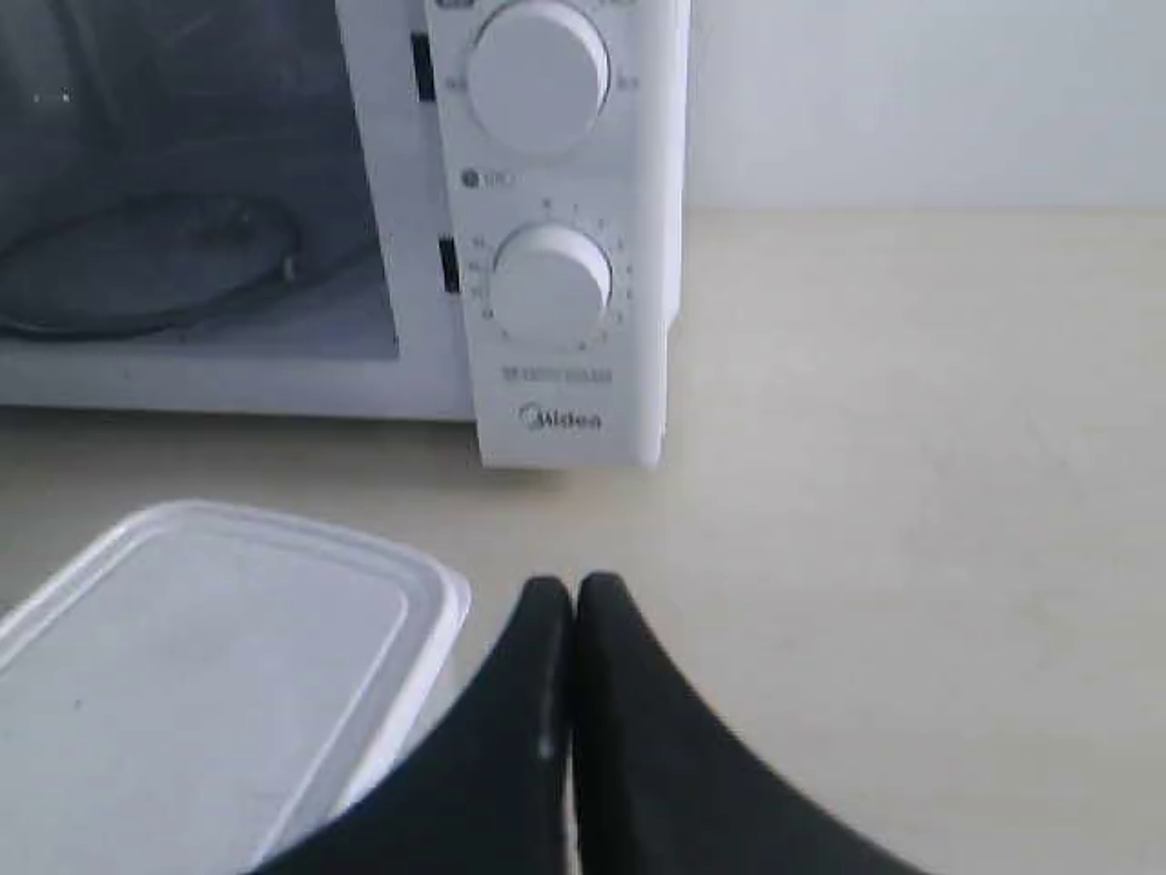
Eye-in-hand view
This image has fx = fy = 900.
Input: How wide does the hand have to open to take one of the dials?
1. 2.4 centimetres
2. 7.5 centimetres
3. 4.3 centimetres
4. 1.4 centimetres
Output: 3.
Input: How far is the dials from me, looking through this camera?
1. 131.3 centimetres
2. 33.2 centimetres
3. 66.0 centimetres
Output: 2.
